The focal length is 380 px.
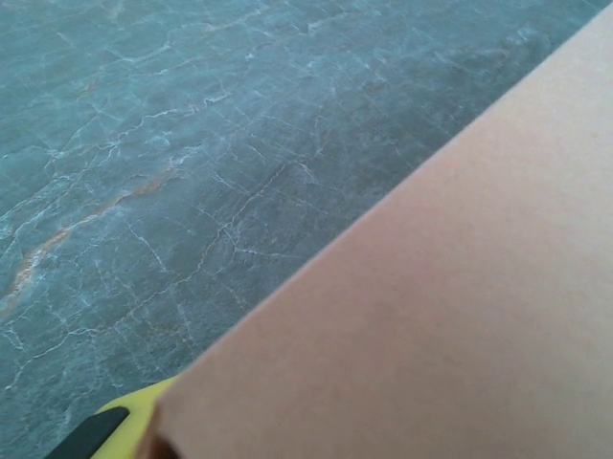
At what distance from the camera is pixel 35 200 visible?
173 mm

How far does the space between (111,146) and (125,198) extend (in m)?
0.037

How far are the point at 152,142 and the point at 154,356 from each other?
0.362 feet

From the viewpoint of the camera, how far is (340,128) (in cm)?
20.0

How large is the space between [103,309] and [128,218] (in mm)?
43

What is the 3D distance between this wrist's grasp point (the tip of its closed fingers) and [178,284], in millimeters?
77

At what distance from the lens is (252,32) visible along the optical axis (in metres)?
0.248

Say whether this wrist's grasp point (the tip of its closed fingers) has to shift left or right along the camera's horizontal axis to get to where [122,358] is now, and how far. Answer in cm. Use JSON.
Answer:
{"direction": "left", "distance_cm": 6.6}

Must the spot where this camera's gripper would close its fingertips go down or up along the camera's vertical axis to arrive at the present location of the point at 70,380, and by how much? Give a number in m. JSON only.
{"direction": "down", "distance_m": 0.018}

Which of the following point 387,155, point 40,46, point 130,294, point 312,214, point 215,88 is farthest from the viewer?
point 40,46

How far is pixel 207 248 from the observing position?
16.0 centimetres

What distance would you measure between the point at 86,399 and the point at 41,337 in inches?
1.24

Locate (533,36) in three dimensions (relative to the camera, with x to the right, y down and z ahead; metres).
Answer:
(0.155, -0.130, 0.249)

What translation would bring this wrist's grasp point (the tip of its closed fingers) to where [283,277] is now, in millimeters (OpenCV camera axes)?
(-8, -15, 59)

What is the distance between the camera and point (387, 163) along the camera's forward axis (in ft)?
0.613

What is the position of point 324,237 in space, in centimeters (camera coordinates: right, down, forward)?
(1.0, 0.3, 16.3)

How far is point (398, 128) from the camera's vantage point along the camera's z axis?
201 millimetres

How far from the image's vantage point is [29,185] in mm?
177

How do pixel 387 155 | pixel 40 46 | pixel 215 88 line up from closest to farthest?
pixel 387 155, pixel 215 88, pixel 40 46

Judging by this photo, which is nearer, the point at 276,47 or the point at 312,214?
the point at 312,214

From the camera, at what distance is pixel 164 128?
0.199 m

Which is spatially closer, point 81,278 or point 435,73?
point 81,278

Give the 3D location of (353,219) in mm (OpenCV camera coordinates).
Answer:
(23, -5, 168)

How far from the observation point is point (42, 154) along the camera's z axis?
7.39 inches

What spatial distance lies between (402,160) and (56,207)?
165 mm

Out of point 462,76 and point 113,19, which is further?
point 113,19

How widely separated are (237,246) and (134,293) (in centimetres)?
4.4
